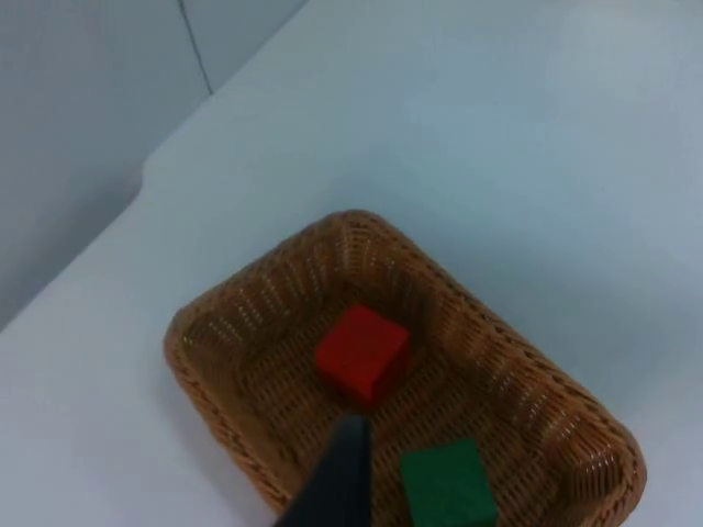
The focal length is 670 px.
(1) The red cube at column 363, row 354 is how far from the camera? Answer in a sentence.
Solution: Measured from the camera, the red cube at column 363, row 354 is 46.2cm away.
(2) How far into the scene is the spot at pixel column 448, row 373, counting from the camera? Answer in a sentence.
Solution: The spot at pixel column 448, row 373 appears at a camera distance of 50.5cm.
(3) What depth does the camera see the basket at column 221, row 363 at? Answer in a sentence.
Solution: The distance between the lens and the basket at column 221, row 363 is 50.9cm.
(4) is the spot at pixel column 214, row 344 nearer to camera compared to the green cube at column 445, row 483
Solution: No.
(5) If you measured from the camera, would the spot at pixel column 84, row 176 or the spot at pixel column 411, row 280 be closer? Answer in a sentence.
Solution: Comparing the spot at pixel column 84, row 176 and the spot at pixel column 411, row 280, the smaller distance from the camera belongs to the spot at pixel column 411, row 280.
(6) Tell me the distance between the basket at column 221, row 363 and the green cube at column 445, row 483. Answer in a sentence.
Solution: The actual distance between the basket at column 221, row 363 and the green cube at column 445, row 483 is close to 19.5cm.
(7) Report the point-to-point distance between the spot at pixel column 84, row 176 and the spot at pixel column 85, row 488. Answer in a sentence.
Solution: The estimated distance from the spot at pixel column 85, row 488 to the spot at pixel column 84, row 176 is 28.7cm.
